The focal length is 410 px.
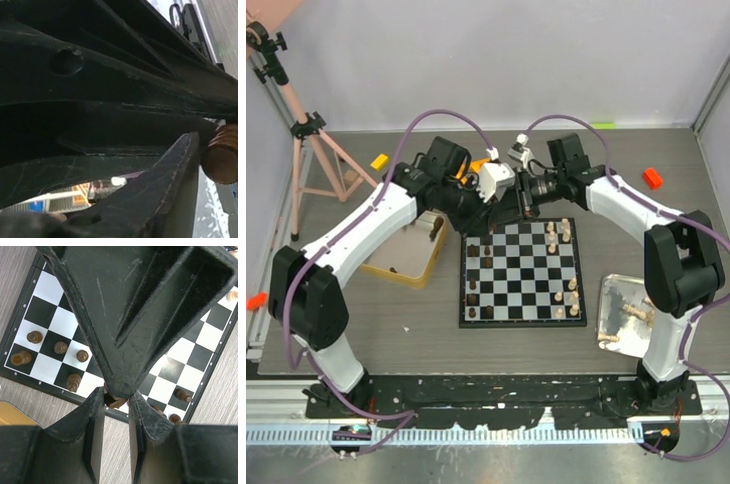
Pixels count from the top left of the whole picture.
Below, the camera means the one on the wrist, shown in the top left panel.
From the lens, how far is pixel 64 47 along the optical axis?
0.390ft

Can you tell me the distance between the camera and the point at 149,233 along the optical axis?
7.1cm

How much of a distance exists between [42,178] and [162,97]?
4.6 centimetres

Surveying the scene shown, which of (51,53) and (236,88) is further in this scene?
(236,88)

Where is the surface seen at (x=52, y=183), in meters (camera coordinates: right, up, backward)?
(-0.020, -0.021, -0.146)

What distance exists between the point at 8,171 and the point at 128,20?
0.241 ft

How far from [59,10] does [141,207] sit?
0.277 feet

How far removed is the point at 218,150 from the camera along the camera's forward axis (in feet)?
0.421

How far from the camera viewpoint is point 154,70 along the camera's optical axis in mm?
148

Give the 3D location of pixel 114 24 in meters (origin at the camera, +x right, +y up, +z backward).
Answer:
(-0.001, 0.035, -0.153)

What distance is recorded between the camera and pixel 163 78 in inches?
5.70

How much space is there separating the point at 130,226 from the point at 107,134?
8.4 cm

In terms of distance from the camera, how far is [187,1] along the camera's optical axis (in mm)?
629

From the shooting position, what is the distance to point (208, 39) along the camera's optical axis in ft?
1.820

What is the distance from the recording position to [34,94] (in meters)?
0.122

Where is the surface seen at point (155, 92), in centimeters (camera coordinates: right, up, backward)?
(1.2, 0.9, -13.4)

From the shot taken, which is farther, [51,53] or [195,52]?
[195,52]

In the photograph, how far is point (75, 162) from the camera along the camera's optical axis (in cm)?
14.4

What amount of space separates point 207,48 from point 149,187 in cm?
49.2

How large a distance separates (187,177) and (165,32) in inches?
2.83

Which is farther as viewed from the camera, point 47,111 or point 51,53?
point 47,111
